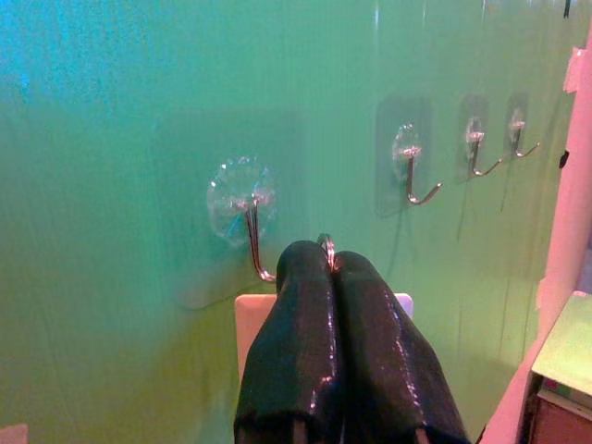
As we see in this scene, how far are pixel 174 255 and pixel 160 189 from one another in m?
0.019

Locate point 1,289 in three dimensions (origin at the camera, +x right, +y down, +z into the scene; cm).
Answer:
(-6.4, 1.5, 8.0)

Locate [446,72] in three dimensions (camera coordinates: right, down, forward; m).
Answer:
(0.081, -0.080, 0.204)

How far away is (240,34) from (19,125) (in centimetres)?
6.2

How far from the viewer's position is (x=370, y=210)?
0.173 meters

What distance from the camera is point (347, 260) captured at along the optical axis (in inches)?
3.70

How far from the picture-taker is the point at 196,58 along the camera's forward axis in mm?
102

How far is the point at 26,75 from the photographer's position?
77 mm

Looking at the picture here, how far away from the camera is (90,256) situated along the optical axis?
0.299 feet

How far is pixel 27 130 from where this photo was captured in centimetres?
7.8

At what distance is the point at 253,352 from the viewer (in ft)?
0.215

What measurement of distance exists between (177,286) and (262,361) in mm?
55

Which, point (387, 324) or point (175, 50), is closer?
point (387, 324)

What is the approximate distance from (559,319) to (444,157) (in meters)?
0.818

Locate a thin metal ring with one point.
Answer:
(325, 242)

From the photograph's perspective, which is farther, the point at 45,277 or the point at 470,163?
the point at 470,163

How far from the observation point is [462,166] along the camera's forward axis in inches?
9.45
